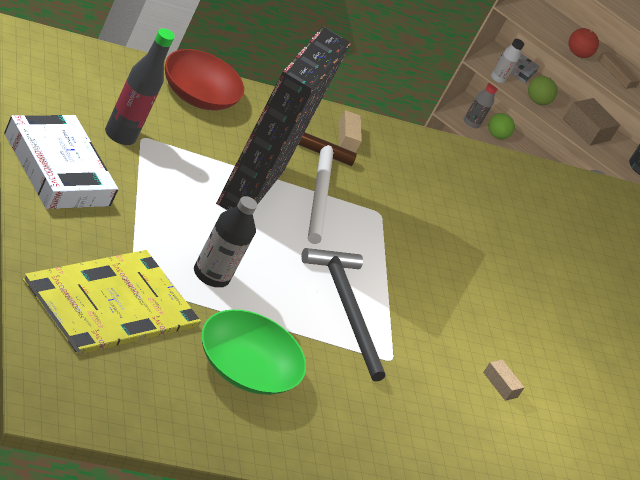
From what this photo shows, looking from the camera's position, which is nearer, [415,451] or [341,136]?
[415,451]

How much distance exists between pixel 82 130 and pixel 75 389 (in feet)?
1.93

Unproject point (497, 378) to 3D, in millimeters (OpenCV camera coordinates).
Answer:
(307, 240, 3517)

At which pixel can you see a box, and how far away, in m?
(503, 380), 3.507 m

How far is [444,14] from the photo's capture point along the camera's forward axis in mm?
6198

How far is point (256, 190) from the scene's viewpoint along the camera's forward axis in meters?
3.54

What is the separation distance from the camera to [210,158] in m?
3.68

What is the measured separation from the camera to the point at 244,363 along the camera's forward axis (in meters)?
3.30

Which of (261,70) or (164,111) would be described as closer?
(164,111)

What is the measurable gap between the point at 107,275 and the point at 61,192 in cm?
17.4

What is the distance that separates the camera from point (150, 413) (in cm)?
312.9

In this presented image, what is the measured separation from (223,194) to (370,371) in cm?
42.9

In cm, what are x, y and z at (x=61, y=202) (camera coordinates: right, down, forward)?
(-43.1, -6.3, 339.2)

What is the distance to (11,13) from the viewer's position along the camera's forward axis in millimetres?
5274

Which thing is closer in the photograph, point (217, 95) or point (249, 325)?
point (249, 325)

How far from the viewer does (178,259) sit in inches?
134.99

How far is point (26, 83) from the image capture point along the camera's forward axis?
3.62 metres

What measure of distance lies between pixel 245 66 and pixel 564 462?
2.34 metres
